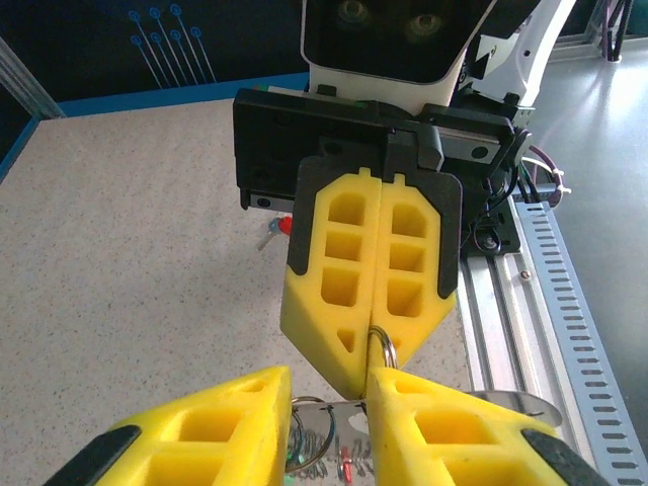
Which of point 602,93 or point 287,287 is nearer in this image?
point 287,287

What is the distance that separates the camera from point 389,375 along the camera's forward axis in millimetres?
83

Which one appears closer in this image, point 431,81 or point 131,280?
point 431,81

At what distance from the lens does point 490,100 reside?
37.1cm

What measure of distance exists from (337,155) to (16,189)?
2.386 ft

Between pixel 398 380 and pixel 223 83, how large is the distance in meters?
0.75

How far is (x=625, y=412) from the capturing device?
1.138 feet

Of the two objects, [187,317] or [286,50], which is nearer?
[187,317]

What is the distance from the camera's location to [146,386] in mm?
425

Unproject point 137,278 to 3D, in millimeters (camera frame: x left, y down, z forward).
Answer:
(241, 47, 506)

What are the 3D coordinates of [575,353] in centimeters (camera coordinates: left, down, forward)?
(-24.5, 10.8, 37.9)

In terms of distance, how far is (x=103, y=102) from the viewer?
0.75 metres

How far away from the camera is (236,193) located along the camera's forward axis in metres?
0.56

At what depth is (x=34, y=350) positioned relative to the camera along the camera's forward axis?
0.47 m

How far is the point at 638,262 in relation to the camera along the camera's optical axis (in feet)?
1.38

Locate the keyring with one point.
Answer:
(384, 345)

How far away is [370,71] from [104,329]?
0.47 metres
